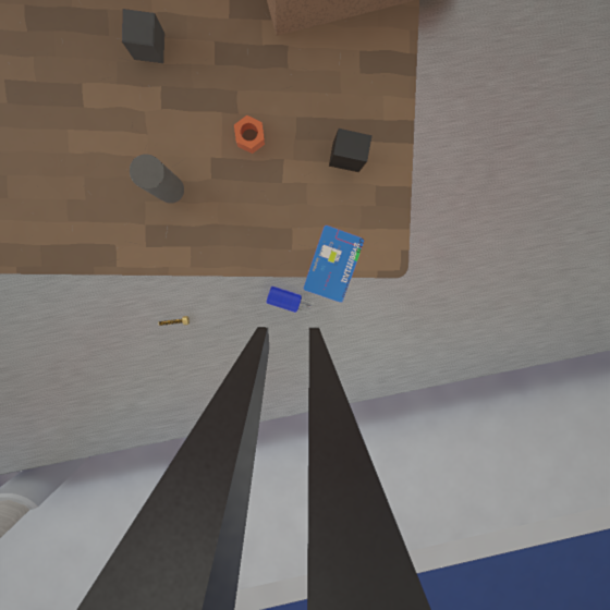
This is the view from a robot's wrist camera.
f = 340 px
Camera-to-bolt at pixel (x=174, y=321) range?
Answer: 16.3 in
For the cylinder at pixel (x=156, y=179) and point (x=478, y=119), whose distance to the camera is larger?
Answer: point (x=478, y=119)
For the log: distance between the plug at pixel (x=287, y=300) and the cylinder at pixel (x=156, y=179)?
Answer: 7.4 in
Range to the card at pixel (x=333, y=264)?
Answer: 16.8 in
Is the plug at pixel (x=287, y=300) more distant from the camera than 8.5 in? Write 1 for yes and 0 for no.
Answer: 1
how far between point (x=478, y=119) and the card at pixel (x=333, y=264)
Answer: 10.1 in
